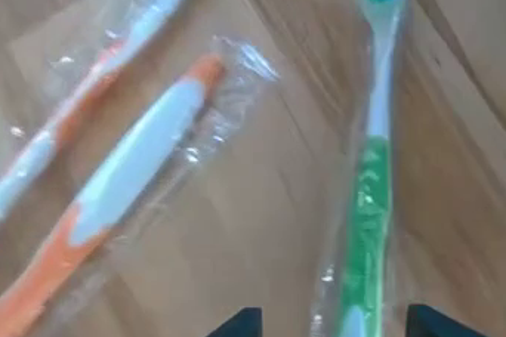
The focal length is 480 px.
Seen in this image, does the white-and-orange toothbrush at (127, 172) lie left or right of the gripper?
=> Left
In image coordinates, must the white-and-orange toothbrush at (127, 172) move up or down to reach the green-handled toothbrush at (391, 3)?
=> Up
Suppose the gripper doesn't move. Would the green-handled toothbrush at (391, 3) need to move left to come in line with it?
=> Yes
